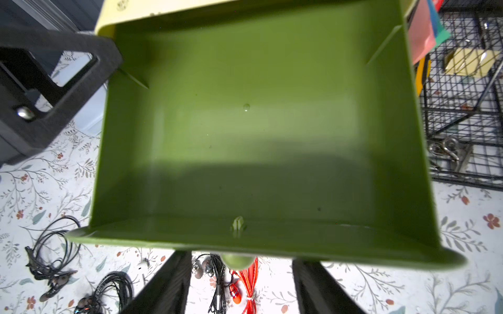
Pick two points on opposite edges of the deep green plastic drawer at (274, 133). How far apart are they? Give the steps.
Physical size ≈ 19.4 cm
Opposite edges: (102, 132), (424, 135)
Size in pixels = √((424 − 102)² + (135 − 132)²) = 322 px
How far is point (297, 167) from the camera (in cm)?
13.2
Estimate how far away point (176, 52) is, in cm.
15.2
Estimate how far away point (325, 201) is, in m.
0.127
